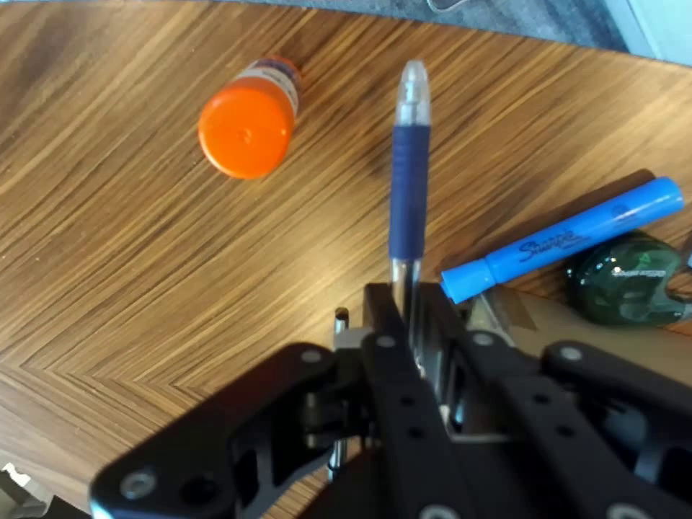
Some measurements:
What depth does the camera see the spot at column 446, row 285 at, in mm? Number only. 281
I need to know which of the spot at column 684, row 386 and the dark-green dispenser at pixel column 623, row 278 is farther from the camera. dark-green dispenser at pixel column 623, row 278
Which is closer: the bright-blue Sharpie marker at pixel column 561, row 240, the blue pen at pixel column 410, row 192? blue pen
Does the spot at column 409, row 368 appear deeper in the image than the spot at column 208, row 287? No
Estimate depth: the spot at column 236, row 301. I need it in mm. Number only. 293
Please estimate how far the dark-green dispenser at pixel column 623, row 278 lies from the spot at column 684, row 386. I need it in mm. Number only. 175
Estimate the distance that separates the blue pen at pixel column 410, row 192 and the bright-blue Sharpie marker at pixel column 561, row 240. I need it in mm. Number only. 135
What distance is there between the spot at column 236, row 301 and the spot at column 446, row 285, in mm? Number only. 115
